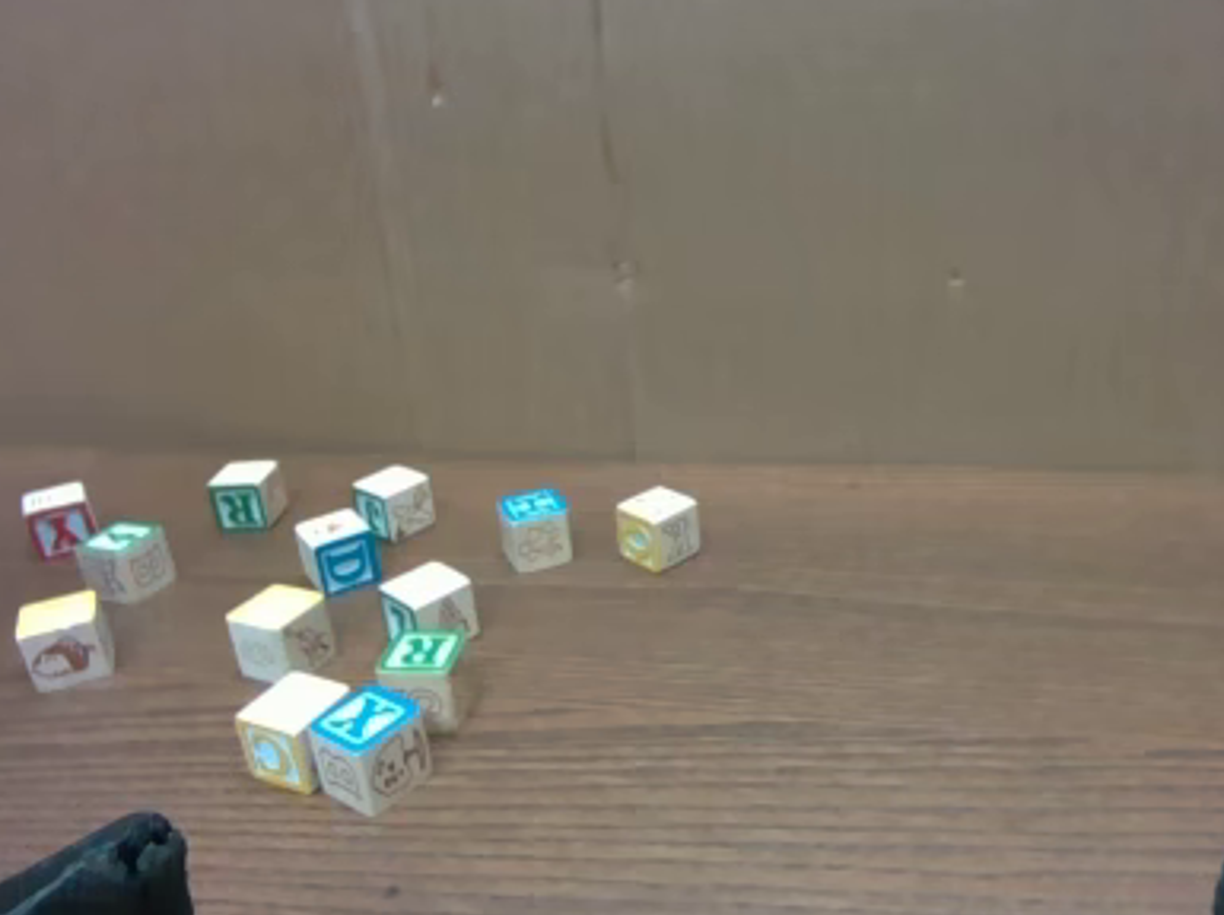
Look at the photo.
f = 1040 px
grip width for the picture-face cube at 373,757: 4.4 cm
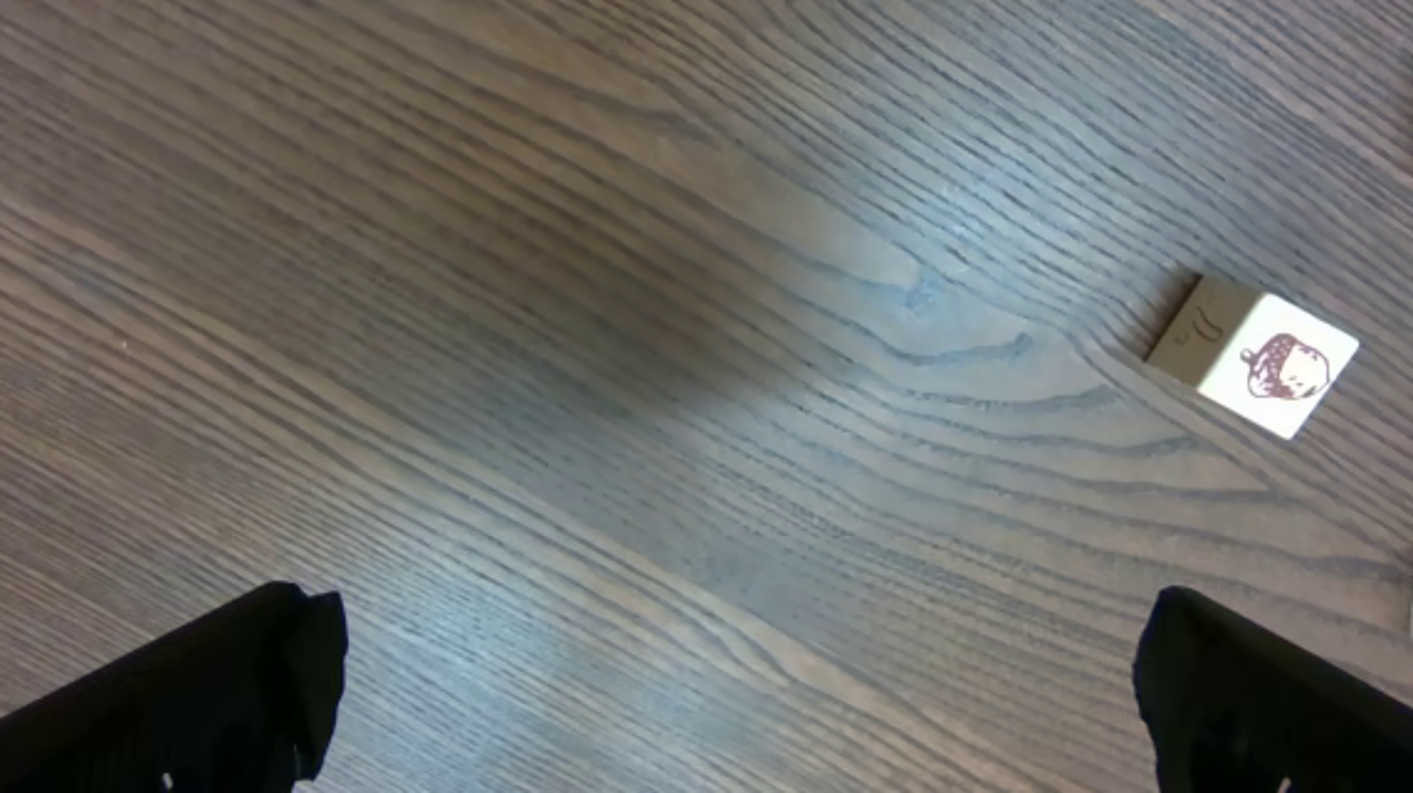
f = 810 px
grip width for the face drawing: 2.0 cm
